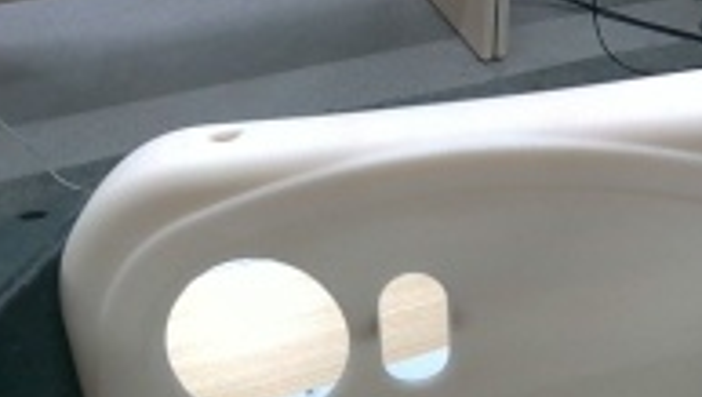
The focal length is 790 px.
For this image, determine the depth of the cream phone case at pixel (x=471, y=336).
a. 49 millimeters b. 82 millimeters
b. 82 millimeters
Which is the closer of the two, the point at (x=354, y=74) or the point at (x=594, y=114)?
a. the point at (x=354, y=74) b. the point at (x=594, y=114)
b. the point at (x=594, y=114)
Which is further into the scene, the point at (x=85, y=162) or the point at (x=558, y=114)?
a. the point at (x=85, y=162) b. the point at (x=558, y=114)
a. the point at (x=85, y=162)
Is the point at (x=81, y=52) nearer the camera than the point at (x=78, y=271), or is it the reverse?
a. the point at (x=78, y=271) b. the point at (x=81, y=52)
a. the point at (x=78, y=271)
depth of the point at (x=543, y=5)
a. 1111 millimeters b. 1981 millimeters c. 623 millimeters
b. 1981 millimeters
